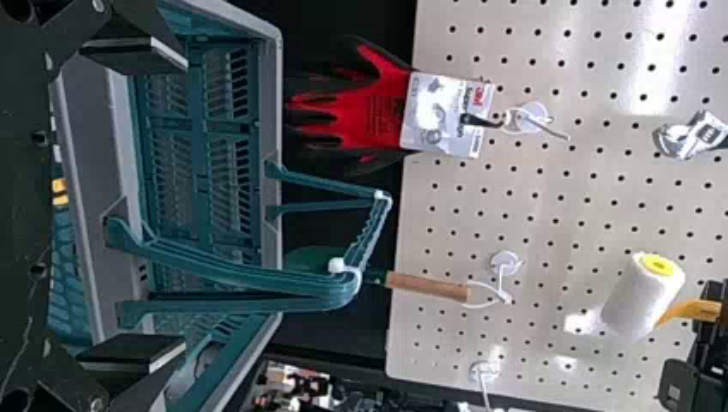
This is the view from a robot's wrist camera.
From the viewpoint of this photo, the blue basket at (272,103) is 34.5 centimeters away.
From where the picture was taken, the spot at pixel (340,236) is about 57.1 centimeters away.
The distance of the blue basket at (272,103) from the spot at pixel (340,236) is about 27.1 centimeters.
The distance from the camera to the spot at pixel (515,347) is 50.1 centimeters.
